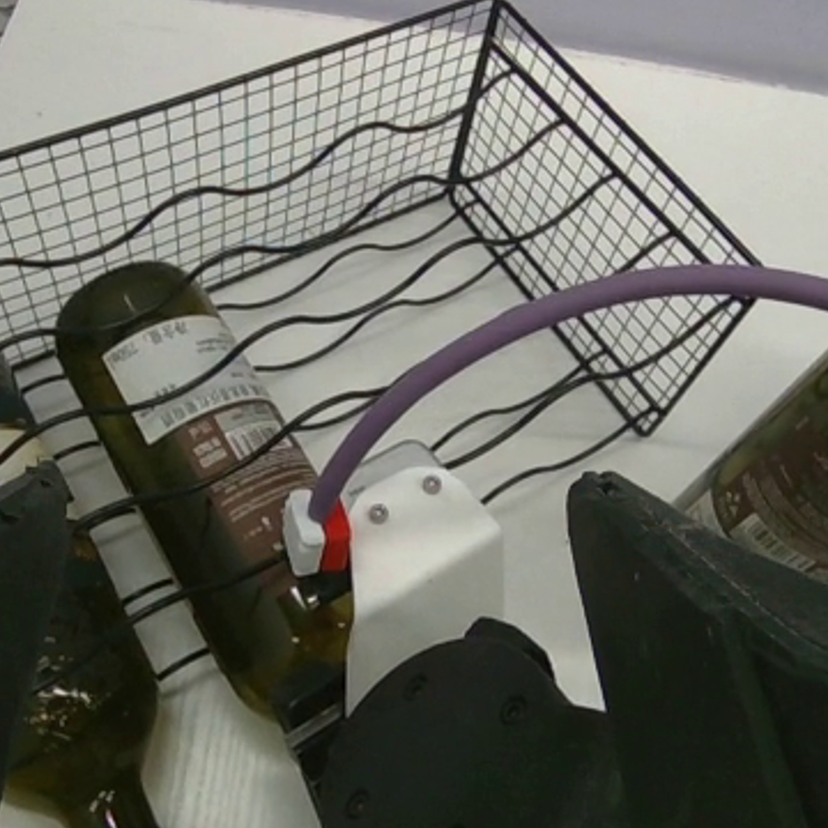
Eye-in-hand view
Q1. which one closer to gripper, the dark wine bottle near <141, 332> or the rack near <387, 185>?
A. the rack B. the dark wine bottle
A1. B

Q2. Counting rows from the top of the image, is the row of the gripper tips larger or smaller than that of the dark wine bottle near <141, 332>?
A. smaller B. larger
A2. B

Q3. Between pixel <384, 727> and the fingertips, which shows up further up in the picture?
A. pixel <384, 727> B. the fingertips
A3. B

